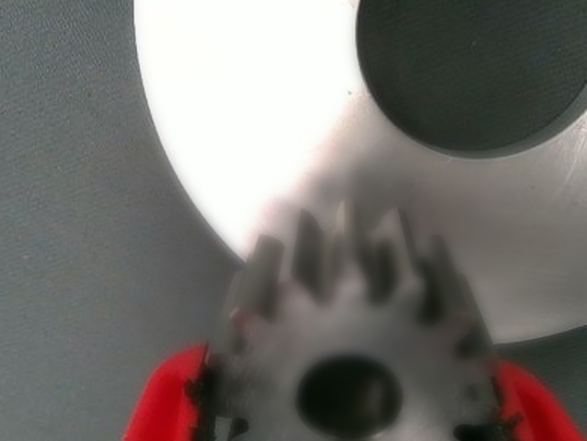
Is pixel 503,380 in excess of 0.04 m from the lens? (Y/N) Y
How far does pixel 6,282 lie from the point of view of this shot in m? 0.139 m
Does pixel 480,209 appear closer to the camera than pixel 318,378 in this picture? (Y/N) N
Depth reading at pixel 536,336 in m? 0.130 m
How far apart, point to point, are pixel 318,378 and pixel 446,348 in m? 0.020 m
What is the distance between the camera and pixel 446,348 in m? 0.078 m
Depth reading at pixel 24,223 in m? 0.134 m
